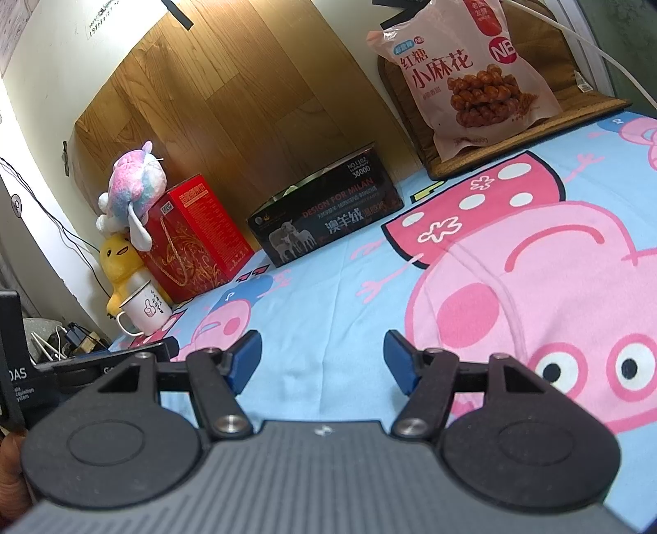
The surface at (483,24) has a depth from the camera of twenty-eight centimetres.
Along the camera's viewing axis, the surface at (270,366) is twenty-four centimetres out.
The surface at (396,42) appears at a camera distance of thirty-six centimetres.
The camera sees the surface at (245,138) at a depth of fifty-two centimetres.
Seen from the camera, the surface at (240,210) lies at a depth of sixty-one centimetres.
